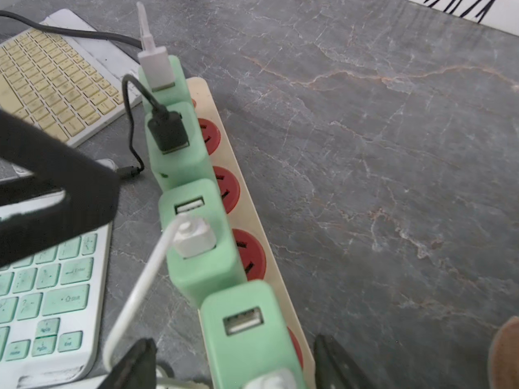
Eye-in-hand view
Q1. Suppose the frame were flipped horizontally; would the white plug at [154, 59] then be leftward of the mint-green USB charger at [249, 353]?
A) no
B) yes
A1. A) no

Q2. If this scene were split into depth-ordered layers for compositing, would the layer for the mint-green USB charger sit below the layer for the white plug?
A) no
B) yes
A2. A) no

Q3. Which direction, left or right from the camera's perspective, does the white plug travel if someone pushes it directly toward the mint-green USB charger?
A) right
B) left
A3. A) right

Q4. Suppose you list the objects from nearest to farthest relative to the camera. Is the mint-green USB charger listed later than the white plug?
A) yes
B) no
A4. B) no

